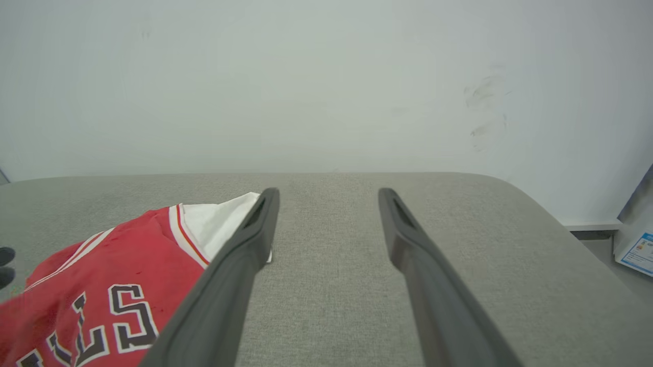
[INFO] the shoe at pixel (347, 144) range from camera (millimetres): not in frame
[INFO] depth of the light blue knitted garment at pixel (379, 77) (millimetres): not in frame
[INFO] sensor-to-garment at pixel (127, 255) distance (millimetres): 231
